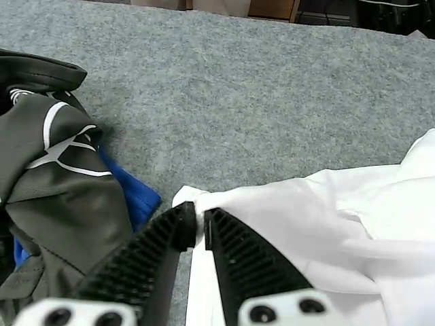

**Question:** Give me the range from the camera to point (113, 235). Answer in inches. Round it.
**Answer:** ~9 inches

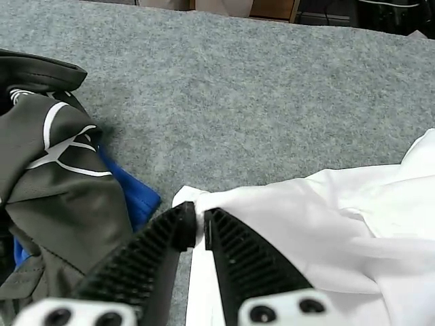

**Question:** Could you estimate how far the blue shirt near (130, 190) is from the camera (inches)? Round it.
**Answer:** ~10 inches

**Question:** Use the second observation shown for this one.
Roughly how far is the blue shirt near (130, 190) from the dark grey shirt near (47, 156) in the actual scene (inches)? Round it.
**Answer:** ~3 inches

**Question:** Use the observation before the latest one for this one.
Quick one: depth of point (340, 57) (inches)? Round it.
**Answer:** ~12 inches

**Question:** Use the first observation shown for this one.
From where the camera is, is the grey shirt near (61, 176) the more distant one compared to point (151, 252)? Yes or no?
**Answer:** yes

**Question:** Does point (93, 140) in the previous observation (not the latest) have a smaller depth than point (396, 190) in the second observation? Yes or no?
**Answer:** no

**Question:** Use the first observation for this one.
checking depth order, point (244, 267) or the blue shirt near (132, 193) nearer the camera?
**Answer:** point (244, 267)

